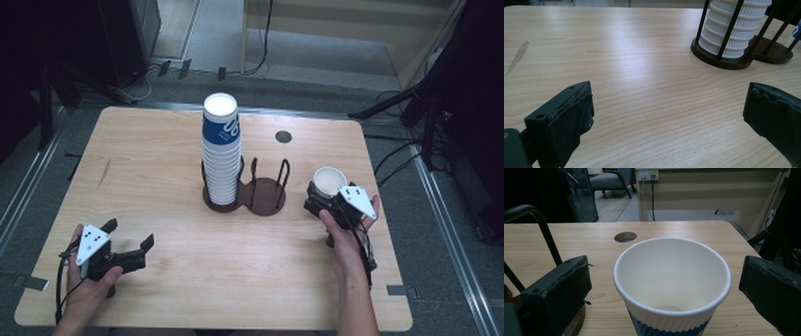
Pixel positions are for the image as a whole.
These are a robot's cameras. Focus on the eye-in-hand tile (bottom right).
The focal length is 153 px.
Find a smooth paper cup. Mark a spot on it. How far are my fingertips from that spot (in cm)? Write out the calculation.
Where the fingertips would meet: at (664, 260), depth ~ 11.2 cm
Smooth paper cup: at (672, 283), depth ~ 15.6 cm
Forward = object depth - fingertip depth = 15.6 - 11.2 = 4.4 cm
Right of the fingertips ~ 1.2 cm
Down from the fingertips ~ 2.6 cm
Straight-line distance = sqrt(forward**2 + right**2 + down**2) = sqrt(4.4**2 + 1.2**2 + 2.6**2) = 5.2 cm
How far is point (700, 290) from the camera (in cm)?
13.4
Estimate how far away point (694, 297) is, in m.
0.144
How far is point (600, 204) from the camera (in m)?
2.769
